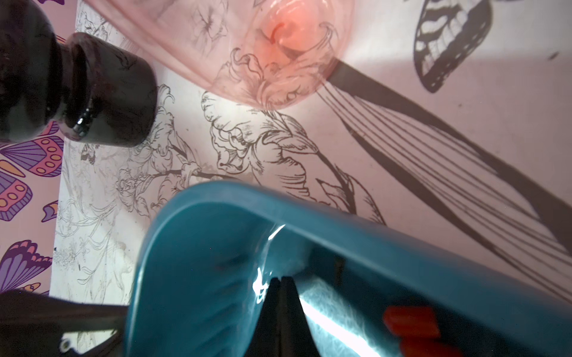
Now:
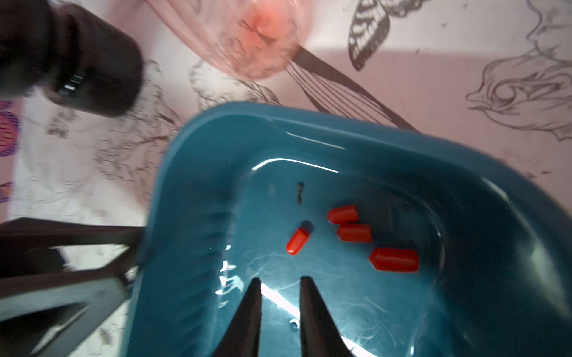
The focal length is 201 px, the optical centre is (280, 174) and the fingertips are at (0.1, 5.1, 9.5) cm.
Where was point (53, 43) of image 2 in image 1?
[59, 78]
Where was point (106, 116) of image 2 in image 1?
[124, 147]
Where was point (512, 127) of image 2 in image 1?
out of view
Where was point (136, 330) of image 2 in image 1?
out of view
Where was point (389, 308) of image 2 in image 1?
out of view
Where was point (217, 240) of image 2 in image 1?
[231, 313]
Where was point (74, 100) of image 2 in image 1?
[88, 136]
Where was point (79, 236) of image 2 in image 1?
[62, 326]
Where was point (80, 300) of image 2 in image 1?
out of view
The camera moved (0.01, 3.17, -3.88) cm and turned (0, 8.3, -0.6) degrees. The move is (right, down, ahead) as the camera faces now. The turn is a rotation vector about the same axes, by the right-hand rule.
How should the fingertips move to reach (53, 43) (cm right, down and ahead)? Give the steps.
Match in image 1: (59, 78)
Lens distortion: small
Without the rotation = (59, 78) rotated by (0, -8.3, 0.6) degrees = (-17, 56)
Parallax in x = -17 − 53 = -70 px
Pixels from centre = -17 − 280 = -297 px
Depth = (focal length × move right − pixels from centre × move ahead) / parallax = (201 × 0.01 − (-297) × (-3.88)) / (-70) = (2.01 − 1152.36) / (-70) = -1150.35 / (-70) = 16.4 cm
Right of the camera ≈ -18.6 cm
Down from the camera ≈ -10.0 cm
Offset = (right, down, depth) − fingertips = (-18.6, -10.0, 16.4) − (0.1, 5.1, 9.5) = (-18.7, -15.1, 6.9) cm
Would the fingertips close on that exact spot? no
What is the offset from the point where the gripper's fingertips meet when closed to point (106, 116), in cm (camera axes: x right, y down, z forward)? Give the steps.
Match in image 1: (124, 147)
Lens distortion: small
Without the rotation = (124, 147) rotated by (0, -8.3, 0.6) degrees = (71, 141)
Parallax in x = 71 − 106 = -35 px
Pixels from centre = 71 − 280 = -209 px
Depth = (focal length × move right − pixels from centre × move ahead) / parallax = (201 × 0.01 − (-209) × (-3.88)) / (-35) = (2.01 − 810.92) / (-35) = -808.91 / (-35) = 23.1 cm
Right of the camera ≈ -20.0 cm
Down from the camera ≈ -6.2 cm
Offset = (right, down, depth) − fingertips = (-20.0, -6.2, 23.1) − (0.1, 5.1, 9.5) = (-20.1, -11.3, 13.6) cm
Would the fingertips close on that exact spot? no
